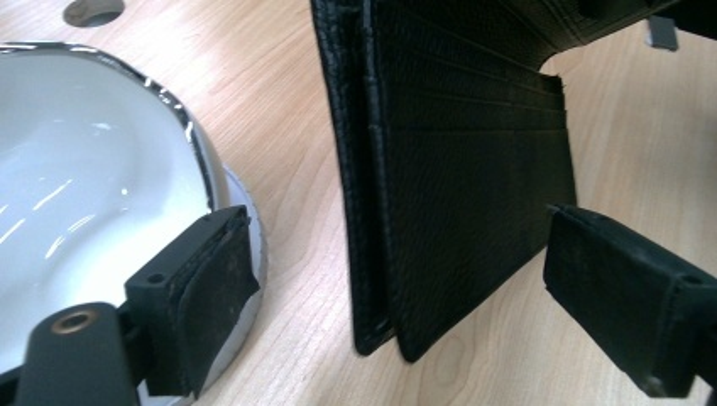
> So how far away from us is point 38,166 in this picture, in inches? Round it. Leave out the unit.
6
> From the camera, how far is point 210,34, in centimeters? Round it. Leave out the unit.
31
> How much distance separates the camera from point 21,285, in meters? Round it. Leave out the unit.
0.17
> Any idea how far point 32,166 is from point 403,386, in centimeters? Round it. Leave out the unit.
20
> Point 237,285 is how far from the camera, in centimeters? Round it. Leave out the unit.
9
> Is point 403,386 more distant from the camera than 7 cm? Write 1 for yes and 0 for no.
1
